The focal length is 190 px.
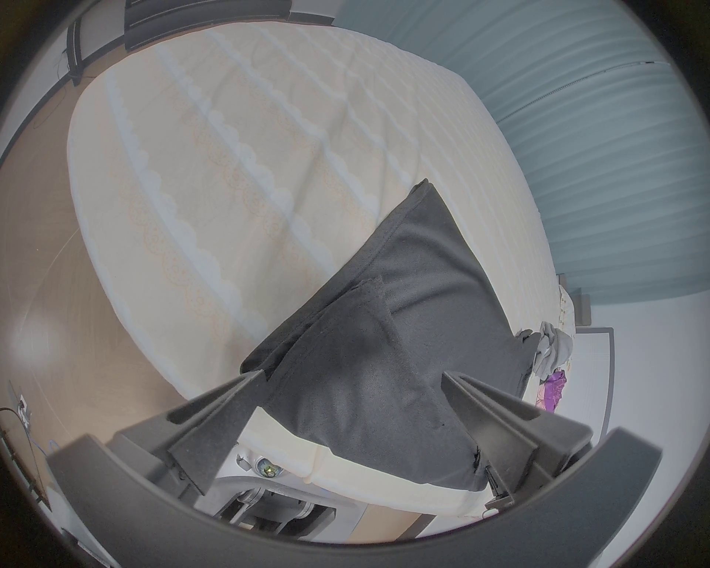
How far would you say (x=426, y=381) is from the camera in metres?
0.20

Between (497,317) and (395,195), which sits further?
(497,317)

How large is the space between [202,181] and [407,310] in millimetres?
222

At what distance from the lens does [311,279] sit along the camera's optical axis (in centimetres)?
15.6

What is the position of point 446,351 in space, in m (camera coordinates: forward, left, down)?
(0.226, -0.119, 0.087)

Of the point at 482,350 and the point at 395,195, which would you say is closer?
the point at 395,195

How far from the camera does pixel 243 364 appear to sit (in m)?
0.12

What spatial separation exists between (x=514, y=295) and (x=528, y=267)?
207 millimetres

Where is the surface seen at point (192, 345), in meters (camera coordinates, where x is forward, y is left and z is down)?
(0.109, 0.115, 0.044)

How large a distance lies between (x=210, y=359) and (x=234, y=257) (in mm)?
76

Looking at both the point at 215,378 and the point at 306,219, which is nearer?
the point at 215,378

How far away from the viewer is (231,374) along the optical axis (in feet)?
0.39

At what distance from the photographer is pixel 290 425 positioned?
133 mm

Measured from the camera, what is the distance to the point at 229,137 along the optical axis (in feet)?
0.42

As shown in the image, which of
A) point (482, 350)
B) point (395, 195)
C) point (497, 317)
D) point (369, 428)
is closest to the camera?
point (369, 428)

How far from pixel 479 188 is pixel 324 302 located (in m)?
0.41

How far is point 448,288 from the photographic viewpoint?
9.26 inches

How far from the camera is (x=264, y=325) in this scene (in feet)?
0.44

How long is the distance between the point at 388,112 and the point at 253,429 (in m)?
0.42

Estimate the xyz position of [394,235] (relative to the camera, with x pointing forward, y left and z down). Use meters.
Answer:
(0.197, -0.042, -0.051)

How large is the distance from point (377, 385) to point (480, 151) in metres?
0.60

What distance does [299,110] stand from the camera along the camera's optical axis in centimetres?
16.3

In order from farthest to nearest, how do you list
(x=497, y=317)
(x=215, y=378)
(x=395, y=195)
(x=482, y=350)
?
(x=497, y=317) → (x=482, y=350) → (x=395, y=195) → (x=215, y=378)
